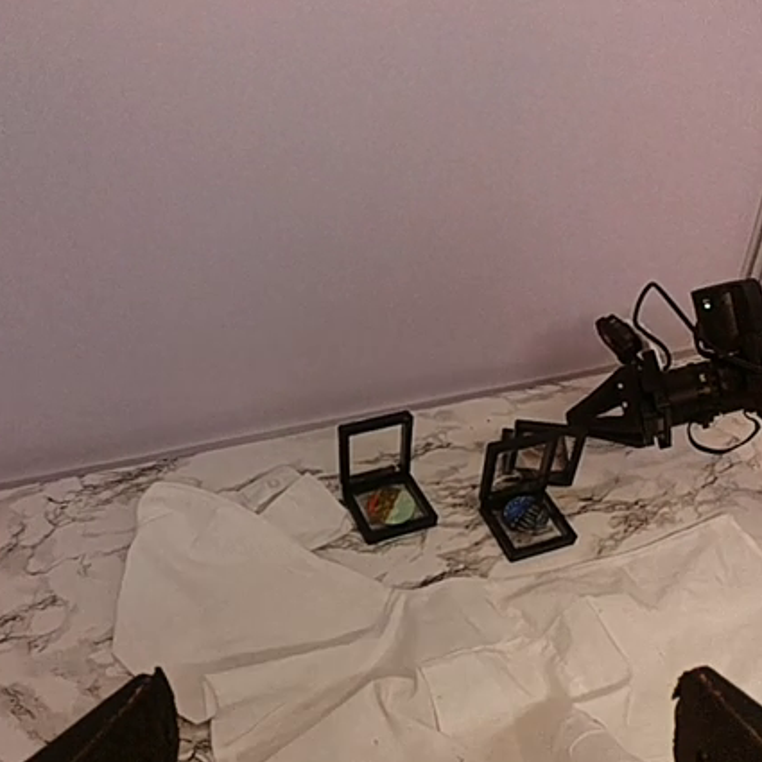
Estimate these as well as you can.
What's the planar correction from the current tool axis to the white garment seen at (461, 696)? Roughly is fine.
Move the gripper 27 millimeters right and 246 millimeters down.
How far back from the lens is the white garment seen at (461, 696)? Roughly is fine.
Around 369 millimeters.
